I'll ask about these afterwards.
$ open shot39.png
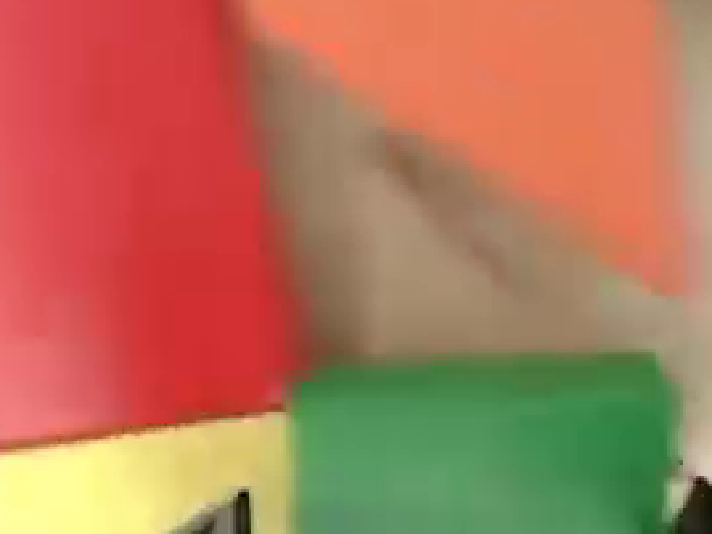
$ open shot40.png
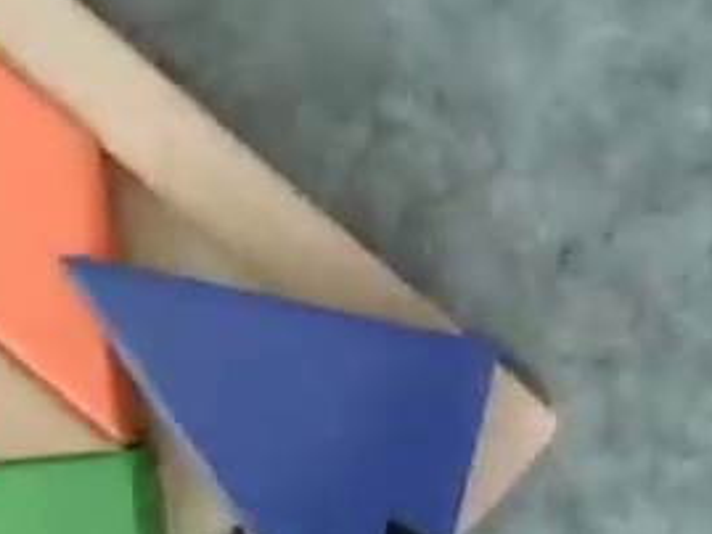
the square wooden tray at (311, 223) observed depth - 4.9in
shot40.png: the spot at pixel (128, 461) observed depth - 5.1in
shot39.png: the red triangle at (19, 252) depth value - 4.4in
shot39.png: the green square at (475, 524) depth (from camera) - 4.7in
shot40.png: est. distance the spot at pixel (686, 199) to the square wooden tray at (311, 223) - 1.5in
